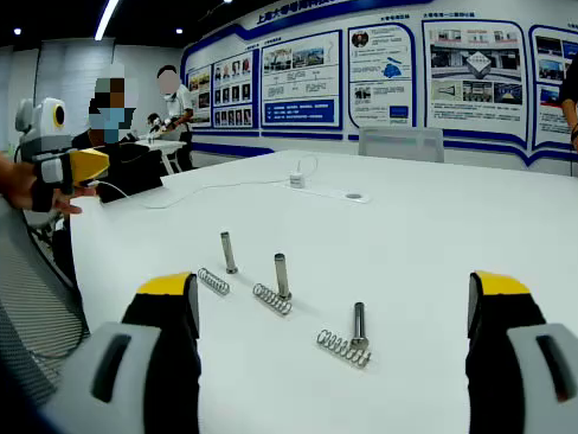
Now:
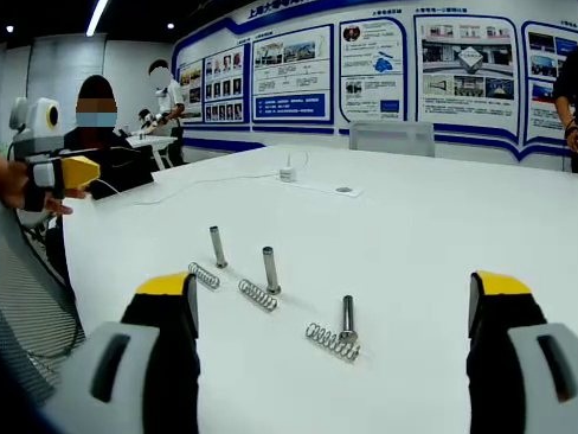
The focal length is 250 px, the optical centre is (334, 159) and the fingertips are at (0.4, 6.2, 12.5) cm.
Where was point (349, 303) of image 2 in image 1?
[360, 310]
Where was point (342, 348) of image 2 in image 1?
[353, 354]
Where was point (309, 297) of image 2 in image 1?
[317, 303]
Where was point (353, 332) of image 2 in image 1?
[364, 339]
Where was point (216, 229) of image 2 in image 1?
[227, 235]
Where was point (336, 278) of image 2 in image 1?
[346, 284]
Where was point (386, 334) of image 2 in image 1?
[393, 339]
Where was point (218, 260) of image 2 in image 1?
[228, 266]
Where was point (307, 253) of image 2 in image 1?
[317, 259]
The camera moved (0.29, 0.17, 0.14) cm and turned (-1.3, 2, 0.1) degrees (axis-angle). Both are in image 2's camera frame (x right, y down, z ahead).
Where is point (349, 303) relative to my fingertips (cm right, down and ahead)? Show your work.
In image 1: (360, 310)
Lens distortion: too large to triangulate
Estimated depth ~ 21.8 cm
Right of the camera ~ 1.4 cm
Down from the camera ~ 14.2 cm
Offset = (right, down, depth) - fingertips = (1.4, 14.2, 21.8) - (0.4, 6.2, 12.5) = (1.0, 8.0, 9.3) cm
Would closing now pinch that exact spot? no
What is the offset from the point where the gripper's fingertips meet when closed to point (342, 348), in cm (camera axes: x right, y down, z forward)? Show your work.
In image 1: (353, 354)
Lens distortion: too large to triangulate
Estimated depth ~ 17.5 cm
Right of the camera ~ 0.7 cm
Down from the camera ~ 16.6 cm
Offset = (right, down, depth) - fingertips = (0.7, 16.6, 17.5) - (0.4, 6.2, 12.5) = (0.3, 10.4, 5.0) cm
Would closing now pinch that exact spot? no
